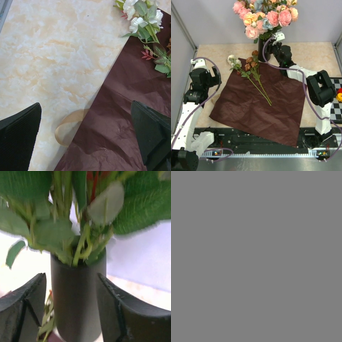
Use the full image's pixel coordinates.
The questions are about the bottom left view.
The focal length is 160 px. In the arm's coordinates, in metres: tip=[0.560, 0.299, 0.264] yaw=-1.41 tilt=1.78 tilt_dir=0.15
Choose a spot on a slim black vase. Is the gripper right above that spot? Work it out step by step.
Slim black vase: pixel (76, 312)
Going straight down, the gripper lands at: (70, 276)
Error right in the image: about 0.004 m
Error up in the image: about 0.036 m (as if seen from straight overhead; perspective puts the point's pixel below the landing spot)
Image right, in the arm's axes = (cos(yaw), sin(yaw)) = (cos(-1.41), sin(-1.41)) = (0.160, -0.987)
Image up, in the arm's axes = (-sin(yaw), cos(yaw)) = (0.987, 0.160)
Move = error right * image right + error up * image up = 0.004 * (0.160, -0.987) + 0.036 * (0.987, 0.160) = (0.036, 0.002) m
New position = tip + move = (0.560, 0.299) + (0.036, 0.002) = (0.596, 0.301) m
Distance to move = sqrt(0.036^2 + 0.002^2) = 0.036 m
Lined up (within 0.02 m)? 0.036 >= 0.02, so no
